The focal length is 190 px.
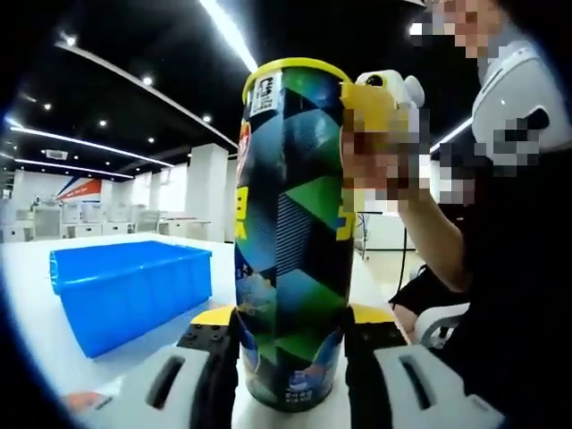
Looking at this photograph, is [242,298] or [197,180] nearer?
[242,298]

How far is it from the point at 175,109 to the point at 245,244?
392.9cm

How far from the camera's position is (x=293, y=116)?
0.072 m

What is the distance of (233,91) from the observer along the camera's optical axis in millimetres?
2480

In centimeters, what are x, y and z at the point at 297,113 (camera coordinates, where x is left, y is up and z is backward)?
(-0.2, 4.4, -7.2)

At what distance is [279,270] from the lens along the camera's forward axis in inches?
2.90

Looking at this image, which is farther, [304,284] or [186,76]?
[186,76]

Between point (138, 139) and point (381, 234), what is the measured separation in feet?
20.916

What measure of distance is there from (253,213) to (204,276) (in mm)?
217

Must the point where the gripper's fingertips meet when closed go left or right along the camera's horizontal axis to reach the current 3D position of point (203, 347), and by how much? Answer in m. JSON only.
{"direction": "left", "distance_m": 0.036}

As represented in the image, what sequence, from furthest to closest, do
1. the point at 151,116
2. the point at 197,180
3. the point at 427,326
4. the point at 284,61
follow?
1. the point at 197,180
2. the point at 151,116
3. the point at 427,326
4. the point at 284,61

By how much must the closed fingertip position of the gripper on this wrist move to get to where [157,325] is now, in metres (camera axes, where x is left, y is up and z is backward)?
(0.153, -0.074, -0.025)

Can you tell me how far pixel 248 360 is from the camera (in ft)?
0.270

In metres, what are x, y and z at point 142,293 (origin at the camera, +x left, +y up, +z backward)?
(0.154, -0.078, -0.136)

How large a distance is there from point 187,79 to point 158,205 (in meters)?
4.366

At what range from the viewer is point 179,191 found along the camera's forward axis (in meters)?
4.867

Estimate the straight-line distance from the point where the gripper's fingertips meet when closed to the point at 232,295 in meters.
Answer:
0.194

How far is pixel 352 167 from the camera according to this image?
0.268ft

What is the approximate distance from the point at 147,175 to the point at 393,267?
7.533 metres

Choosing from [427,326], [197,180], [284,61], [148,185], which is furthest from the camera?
[148,185]

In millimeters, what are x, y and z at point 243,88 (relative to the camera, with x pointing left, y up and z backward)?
(793, 2065, -2451)

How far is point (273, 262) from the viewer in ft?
0.244

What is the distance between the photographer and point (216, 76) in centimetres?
203.6

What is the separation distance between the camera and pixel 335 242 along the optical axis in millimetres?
77

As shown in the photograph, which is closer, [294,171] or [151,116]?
[294,171]

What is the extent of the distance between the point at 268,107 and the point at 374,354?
0.370 feet

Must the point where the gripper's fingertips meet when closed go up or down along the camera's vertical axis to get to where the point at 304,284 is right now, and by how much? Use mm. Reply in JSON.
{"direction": "up", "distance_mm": 23}
